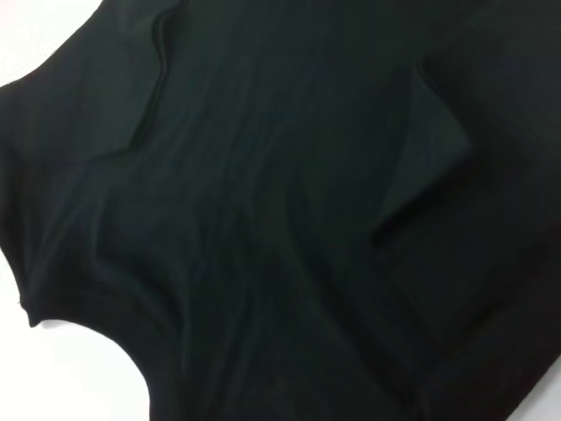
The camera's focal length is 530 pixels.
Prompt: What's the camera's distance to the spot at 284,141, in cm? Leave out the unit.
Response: 31.3

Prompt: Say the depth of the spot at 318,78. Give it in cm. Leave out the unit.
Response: 31.6

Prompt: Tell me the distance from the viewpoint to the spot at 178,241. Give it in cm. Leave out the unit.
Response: 33.6

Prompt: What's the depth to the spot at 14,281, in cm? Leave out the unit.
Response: 42.5

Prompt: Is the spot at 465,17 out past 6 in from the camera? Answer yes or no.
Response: Yes

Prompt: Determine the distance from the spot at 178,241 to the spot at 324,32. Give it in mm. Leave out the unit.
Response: 158

